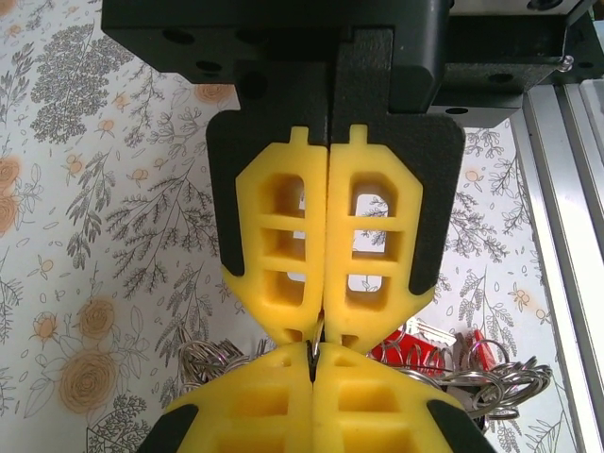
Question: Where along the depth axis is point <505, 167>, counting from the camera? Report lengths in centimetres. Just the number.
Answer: 28.2

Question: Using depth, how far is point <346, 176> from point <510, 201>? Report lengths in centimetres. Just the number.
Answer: 24.0

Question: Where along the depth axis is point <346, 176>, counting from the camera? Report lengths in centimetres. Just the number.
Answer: 7.8

